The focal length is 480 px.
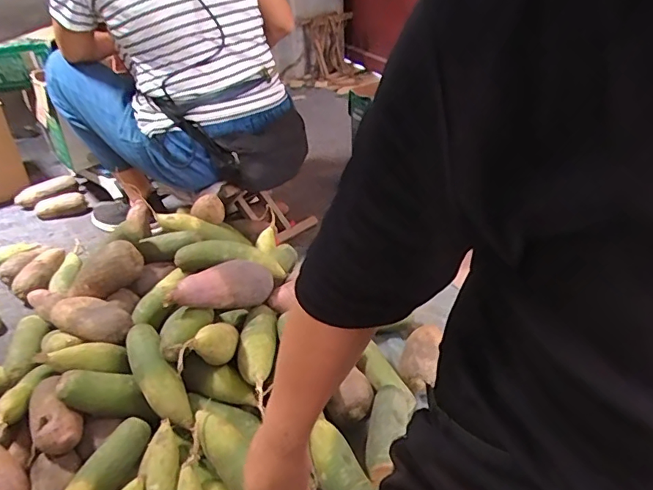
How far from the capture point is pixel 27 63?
161.6 cm

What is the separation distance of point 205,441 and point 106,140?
0.84 meters

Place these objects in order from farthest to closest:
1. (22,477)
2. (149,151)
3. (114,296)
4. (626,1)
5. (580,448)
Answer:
(149,151) > (114,296) > (22,477) > (580,448) > (626,1)

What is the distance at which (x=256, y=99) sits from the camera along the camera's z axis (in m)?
1.10

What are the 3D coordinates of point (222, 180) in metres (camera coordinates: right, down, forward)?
(-0.236, -0.147, 1.098)

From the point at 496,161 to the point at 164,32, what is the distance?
958 millimetres

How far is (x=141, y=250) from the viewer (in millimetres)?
929

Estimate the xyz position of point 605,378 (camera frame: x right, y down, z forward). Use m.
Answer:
(0.114, 0.055, 0.197)

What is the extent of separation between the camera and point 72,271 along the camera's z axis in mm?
1089

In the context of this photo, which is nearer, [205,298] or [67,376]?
[67,376]

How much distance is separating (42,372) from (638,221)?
857mm

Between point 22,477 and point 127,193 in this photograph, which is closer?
point 22,477

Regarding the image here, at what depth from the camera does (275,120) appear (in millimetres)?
1116

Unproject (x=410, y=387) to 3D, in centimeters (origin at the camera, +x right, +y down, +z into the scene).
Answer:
(13.9, 23.5, 79.8)

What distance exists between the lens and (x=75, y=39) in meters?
1.07

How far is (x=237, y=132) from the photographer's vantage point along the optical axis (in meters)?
1.07

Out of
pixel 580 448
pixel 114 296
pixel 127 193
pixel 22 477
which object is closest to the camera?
pixel 580 448

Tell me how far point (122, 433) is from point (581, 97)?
2.287 ft

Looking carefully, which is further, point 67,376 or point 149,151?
point 149,151

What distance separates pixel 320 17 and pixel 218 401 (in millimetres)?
2358

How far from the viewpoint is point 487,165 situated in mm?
186

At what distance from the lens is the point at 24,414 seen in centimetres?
72.1

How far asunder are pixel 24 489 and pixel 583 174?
2.513 feet
